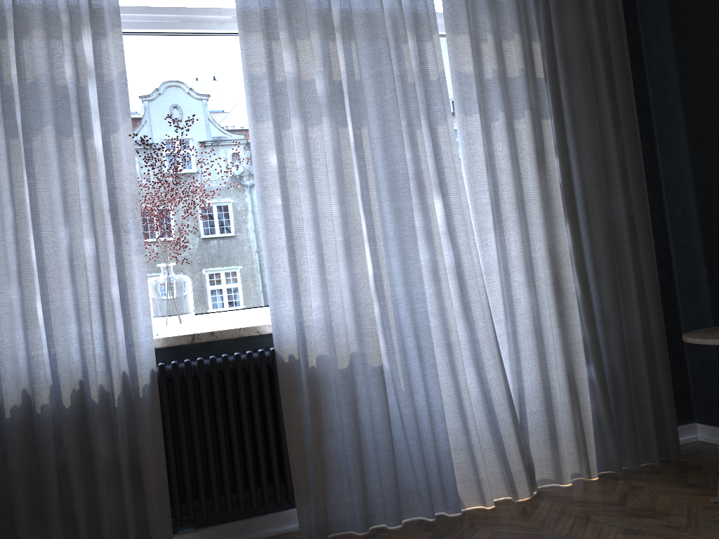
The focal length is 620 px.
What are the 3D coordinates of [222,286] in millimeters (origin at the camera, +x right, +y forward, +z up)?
(-600, 2721, -32)

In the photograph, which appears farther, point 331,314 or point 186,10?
point 186,10

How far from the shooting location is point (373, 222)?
2.47 m

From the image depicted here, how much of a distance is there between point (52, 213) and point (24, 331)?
42 cm

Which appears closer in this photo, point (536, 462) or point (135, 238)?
point (135, 238)

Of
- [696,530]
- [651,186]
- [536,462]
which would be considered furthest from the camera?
[651,186]

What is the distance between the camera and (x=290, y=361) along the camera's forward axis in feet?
7.84

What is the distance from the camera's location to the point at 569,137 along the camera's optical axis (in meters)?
2.78

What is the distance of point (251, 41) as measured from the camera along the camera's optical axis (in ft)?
7.97

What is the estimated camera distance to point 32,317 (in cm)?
211

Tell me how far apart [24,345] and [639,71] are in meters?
3.05

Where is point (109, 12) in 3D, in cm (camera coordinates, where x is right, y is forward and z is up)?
(-92, 230, 98)

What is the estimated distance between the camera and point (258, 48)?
2437mm

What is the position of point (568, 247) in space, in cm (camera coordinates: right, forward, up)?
(92, 273, 14)

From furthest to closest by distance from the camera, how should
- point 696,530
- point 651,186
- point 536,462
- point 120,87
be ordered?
point 651,186, point 536,462, point 120,87, point 696,530

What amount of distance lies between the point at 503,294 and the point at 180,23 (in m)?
1.83

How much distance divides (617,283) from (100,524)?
7.53ft

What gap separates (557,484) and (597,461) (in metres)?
0.23

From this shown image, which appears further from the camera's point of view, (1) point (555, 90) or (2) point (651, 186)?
(2) point (651, 186)

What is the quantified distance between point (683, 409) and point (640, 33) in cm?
192

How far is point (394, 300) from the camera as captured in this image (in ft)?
8.13

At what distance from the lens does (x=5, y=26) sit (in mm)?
2159

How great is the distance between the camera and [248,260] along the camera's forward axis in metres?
2.76
